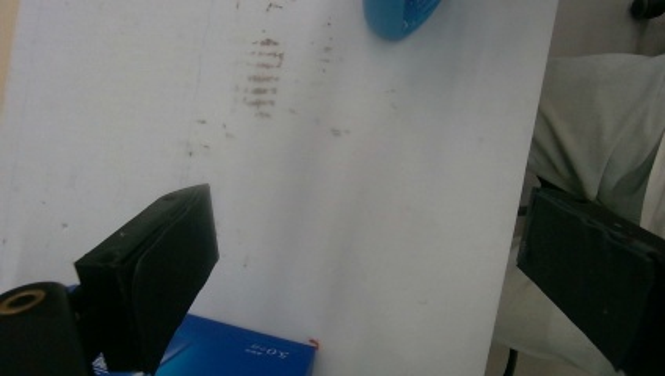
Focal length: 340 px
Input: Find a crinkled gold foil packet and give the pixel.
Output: I don't see any crinkled gold foil packet in this image.
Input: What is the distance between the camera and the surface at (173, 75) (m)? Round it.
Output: 0.32 meters
